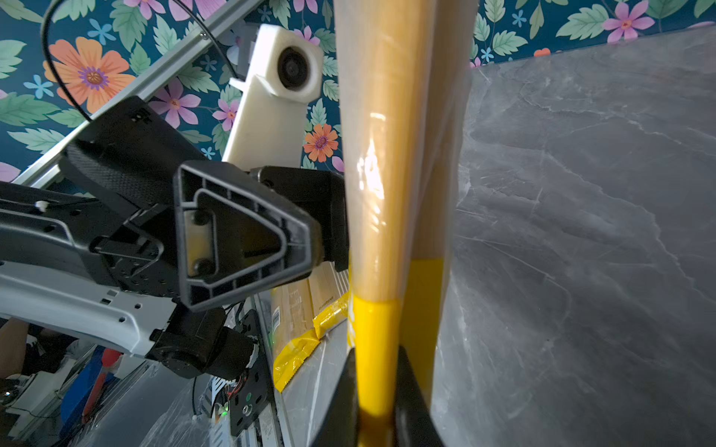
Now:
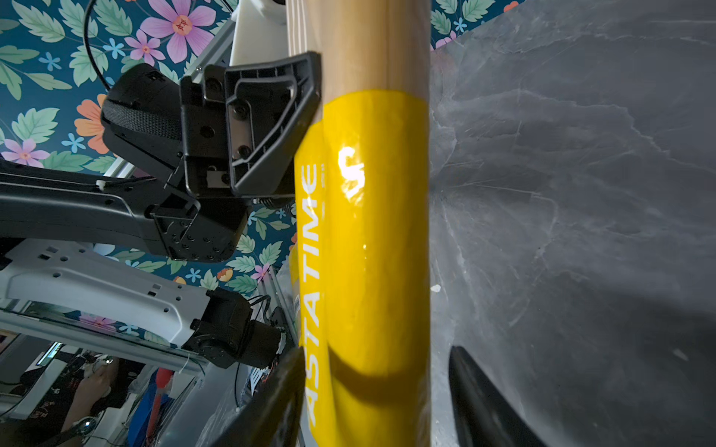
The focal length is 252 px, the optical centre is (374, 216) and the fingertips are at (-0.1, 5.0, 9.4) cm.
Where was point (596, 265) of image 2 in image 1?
[606, 381]
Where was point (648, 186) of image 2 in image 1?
[668, 311]
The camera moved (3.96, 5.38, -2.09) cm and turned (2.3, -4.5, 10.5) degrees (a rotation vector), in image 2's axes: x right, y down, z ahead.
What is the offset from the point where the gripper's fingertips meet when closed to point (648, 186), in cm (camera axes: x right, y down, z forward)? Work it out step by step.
Same point in image 1: (668, 311)
Lens distortion: small
Corrected for the turn = (668, 311) rotated by (-2.3, 4.5, -10.5) degrees = (739, 269)
Parallax in x = 739 - 648 = 91 px
Pixels from centre = 739 - 374 = 365 px
Depth = (focal length × move right - pixels from centre × move ahead) / parallax = (252 × 3.96 - 365 × (-2.09)) / 91 = (997.92 - (-762.85)) / 91 = 1760.77 / 91 = 19.3 cm
Right of the camera ≈ 21.1 cm
Down from the camera ≈ -2.1 cm
From the fingertips = (right, down, depth) - fingertips = (21.1, -2.1, 19.3) - (-0.1, 5.0, 9.4) = (21.2, -7.1, 9.9) cm
Between the fingers? no
